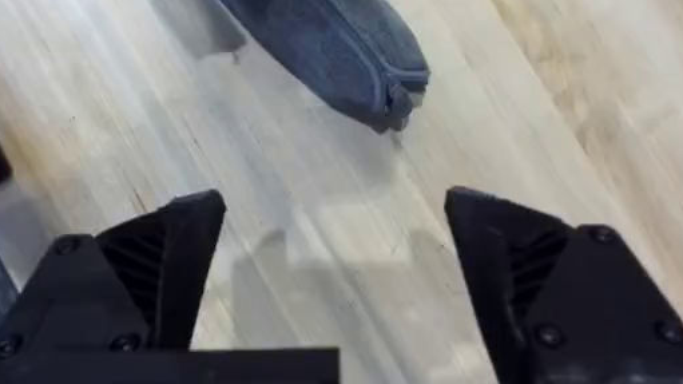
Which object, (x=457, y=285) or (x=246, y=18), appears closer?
(x=246, y=18)

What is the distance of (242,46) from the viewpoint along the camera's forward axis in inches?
15.56

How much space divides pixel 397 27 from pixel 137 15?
213mm

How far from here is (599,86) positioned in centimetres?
41.4

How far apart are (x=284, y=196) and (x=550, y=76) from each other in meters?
0.244

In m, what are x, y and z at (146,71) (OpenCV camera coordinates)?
(-0.158, -0.098, 0.389)

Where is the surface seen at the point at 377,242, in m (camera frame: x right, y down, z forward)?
(0.029, 0.041, 0.397)

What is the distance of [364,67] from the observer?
0.329m

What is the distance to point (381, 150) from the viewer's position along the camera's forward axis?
0.400 meters

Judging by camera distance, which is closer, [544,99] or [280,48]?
[280,48]

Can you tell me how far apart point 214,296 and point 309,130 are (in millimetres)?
152

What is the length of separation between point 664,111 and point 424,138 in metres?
0.208

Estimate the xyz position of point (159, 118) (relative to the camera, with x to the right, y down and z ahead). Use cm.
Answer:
(-14.7, -5.9, 38.9)

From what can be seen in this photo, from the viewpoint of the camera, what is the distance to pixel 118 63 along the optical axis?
38.8 centimetres

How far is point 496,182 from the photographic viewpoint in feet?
1.330

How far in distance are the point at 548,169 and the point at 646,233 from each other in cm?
9.7

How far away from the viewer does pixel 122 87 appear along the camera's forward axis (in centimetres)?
38.7

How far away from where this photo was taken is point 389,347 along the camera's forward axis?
1.297 feet

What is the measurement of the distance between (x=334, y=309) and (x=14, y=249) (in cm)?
25.4

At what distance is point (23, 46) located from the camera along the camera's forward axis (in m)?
0.383
